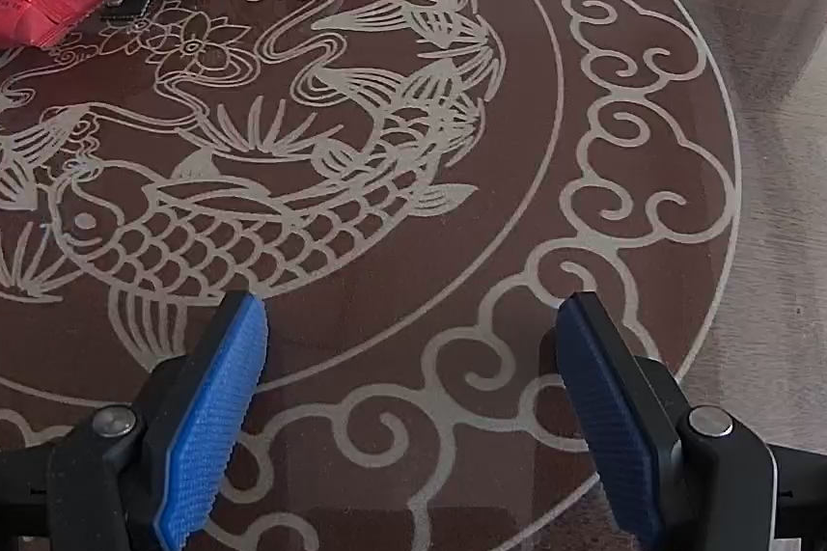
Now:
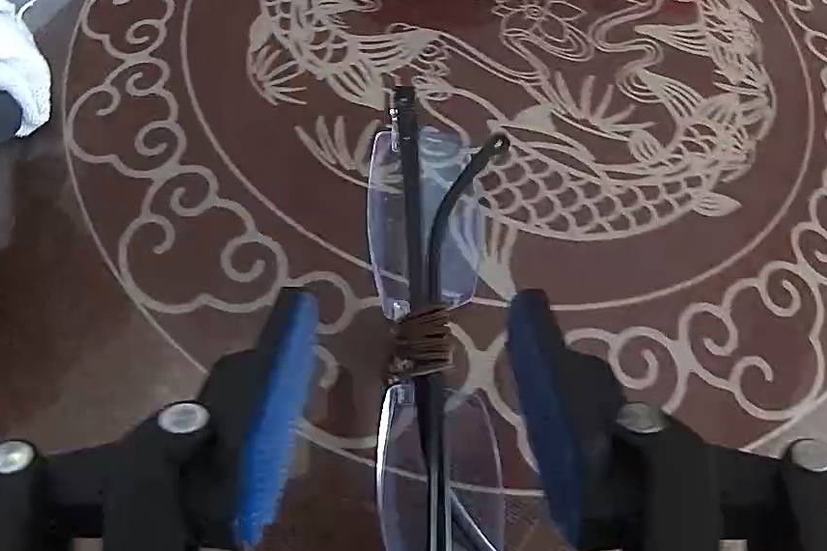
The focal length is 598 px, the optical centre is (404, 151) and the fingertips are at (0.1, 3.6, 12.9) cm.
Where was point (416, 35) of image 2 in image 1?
[67, 115]
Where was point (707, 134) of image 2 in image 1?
[416, 117]
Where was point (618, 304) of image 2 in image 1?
[330, 365]
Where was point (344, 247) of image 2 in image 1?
[14, 377]
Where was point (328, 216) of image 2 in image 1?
out of view
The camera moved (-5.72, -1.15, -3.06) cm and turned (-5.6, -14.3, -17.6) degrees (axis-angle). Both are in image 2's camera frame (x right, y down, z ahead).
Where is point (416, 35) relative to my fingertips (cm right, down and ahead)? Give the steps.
Match in image 1: (67, 115)
Lens distortion: too large to triangulate
Depth ≈ 21.7 cm
Right of the camera = (x - centre x) · depth / focal length = (416 - 404) · 21.7 / 598 = 0.4 cm
Down from the camera = (y - centre y) · depth / focal length = (35 - 151) · 21.7 / 598 = -4.2 cm
Offset = (right, down, depth) - fingertips = (0.4, -4.2, 21.7) - (0.1, 3.6, 12.9) = (0.3, -7.8, 8.8) cm
Between the fingers? no
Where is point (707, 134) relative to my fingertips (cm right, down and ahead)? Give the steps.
Match in image 1: (416, 117)
Lens distortion: too large to triangulate
Depth ≈ 18.9 cm
Right of the camera ≈ 10.6 cm
Down from the camera ≈ -0.6 cm
Offset = (right, down, depth) - fingertips = (10.6, -0.6, 18.9) - (0.1, 3.6, 12.9) = (10.5, -4.2, 6.0) cm
Between the fingers? no
